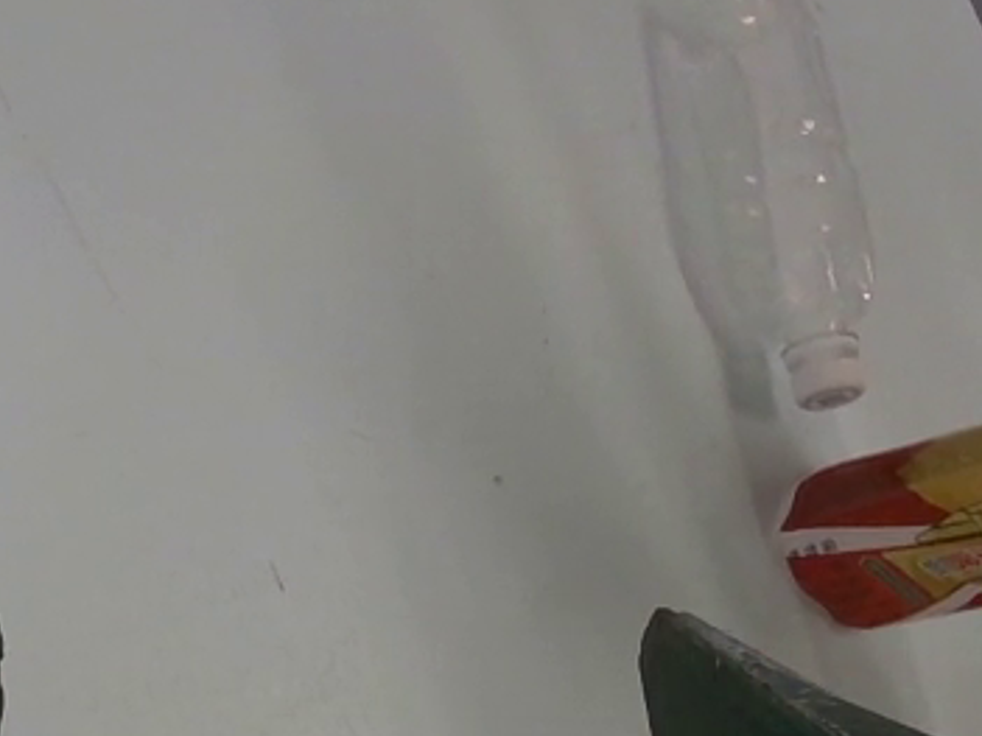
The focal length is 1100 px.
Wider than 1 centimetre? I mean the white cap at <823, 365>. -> Yes
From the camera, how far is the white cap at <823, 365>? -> Approx. 47.1 centimetres
